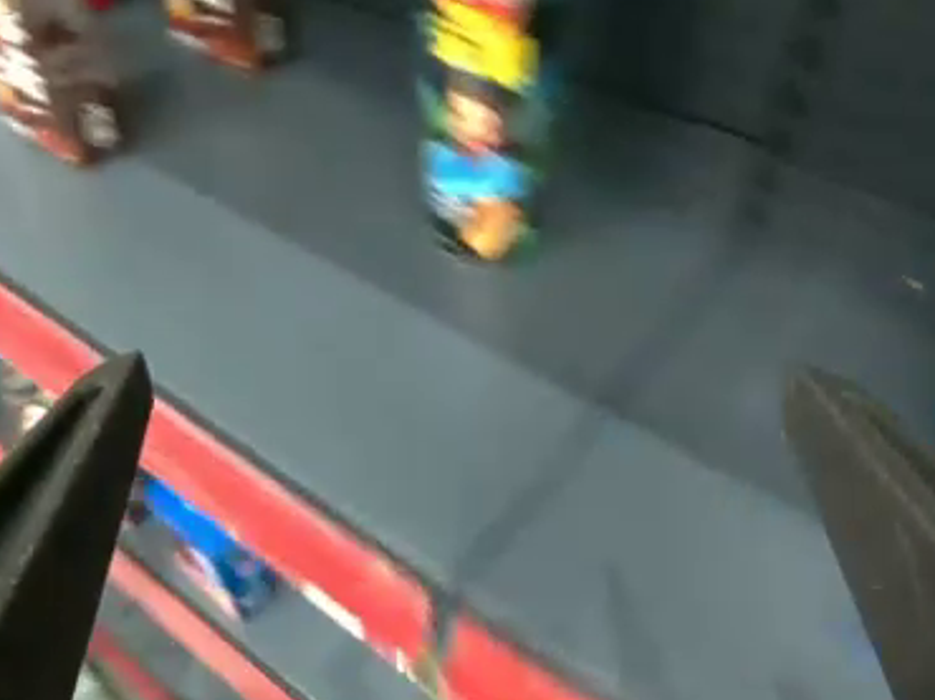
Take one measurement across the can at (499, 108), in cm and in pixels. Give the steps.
Actual size ≈ 6.3 cm
Edges: (423, 108), (549, 108)
Size in pixels = 549 - 423 = 126 px
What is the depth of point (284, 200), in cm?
51.6
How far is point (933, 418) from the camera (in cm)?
39.1
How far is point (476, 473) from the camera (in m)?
0.383
